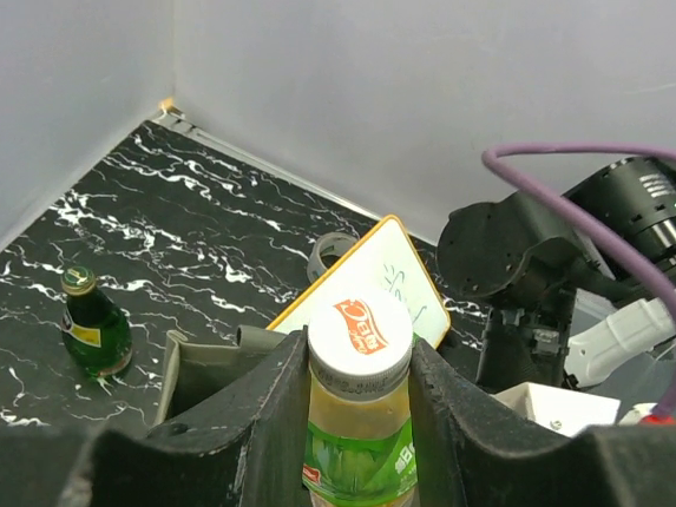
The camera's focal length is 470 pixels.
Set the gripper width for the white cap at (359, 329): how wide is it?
2.8 centimeters
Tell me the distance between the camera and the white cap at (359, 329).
13.1 centimeters
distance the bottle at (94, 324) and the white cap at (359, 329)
44.7 centimeters
